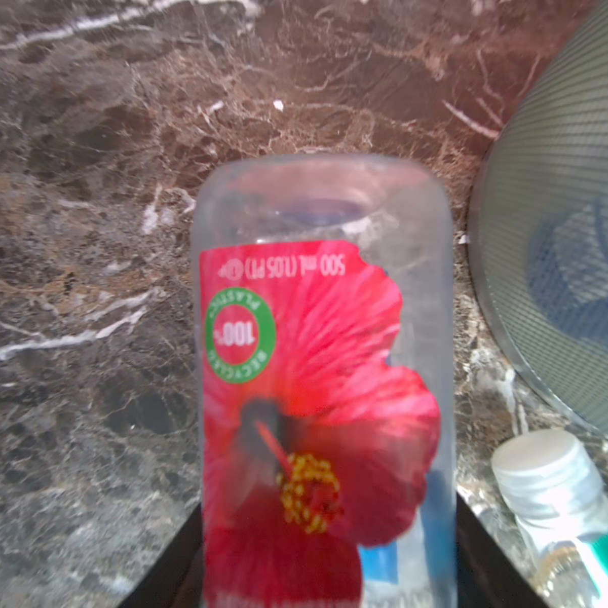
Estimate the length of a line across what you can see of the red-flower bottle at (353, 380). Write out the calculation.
Actual size ≈ 4.7 cm
Edge pixels: (200, 382), (452, 380)
Size in pixels = √((452 - 200)² + (382 - 380)²) = 252 px
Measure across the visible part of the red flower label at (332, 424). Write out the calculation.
Actual size ≈ 4.2 cm
Edge pixels: (204, 426), (439, 423)
Size in pixels = √((439 - 204)² + (426 - 423)²) = 235 px
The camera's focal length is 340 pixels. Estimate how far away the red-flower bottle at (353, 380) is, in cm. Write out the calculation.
Depth = focal length × actual size / size in pixels = 340 × 4.7 / 252 = 6.3 cm
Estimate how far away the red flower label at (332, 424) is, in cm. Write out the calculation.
Depth = focal length × actual size / size in pixels = 340 × 4.2 / 235 = 6.1 cm
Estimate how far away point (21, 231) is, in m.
0.18
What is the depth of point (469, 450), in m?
0.18
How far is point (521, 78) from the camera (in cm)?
22.6
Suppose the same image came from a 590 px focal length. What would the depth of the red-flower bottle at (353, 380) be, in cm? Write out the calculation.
Depth = focal length × actual size / size in pixels = 590 × 4.7 / 252 = 11.0 cm
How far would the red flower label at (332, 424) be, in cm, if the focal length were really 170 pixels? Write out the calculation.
Depth = focal length × actual size / size in pixels = 170 × 4.2 / 235 = 3.0 cm
